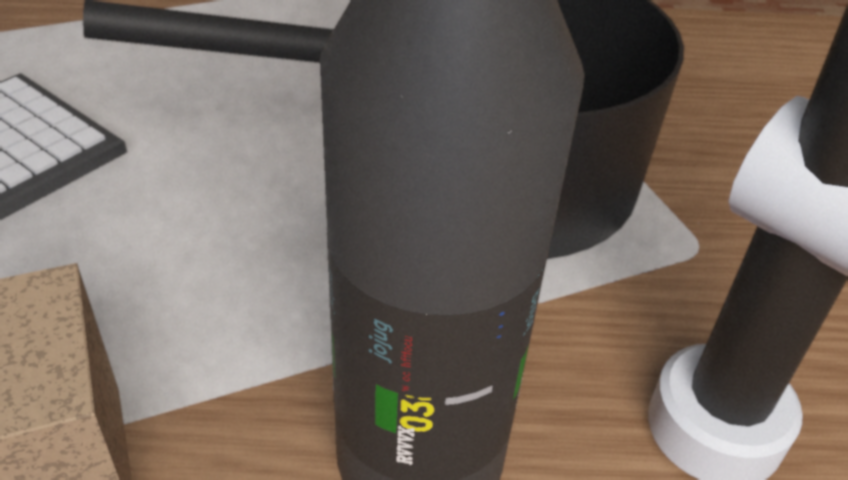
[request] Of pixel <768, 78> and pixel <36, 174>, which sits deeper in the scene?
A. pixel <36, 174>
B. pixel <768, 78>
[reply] B
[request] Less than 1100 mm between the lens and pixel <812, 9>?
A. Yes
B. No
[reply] B
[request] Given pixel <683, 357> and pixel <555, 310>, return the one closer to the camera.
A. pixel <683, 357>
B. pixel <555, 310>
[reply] A
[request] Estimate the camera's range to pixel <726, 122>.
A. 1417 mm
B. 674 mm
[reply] B
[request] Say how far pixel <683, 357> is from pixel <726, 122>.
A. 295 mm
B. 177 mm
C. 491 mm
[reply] A
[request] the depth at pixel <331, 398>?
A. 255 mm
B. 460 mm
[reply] B
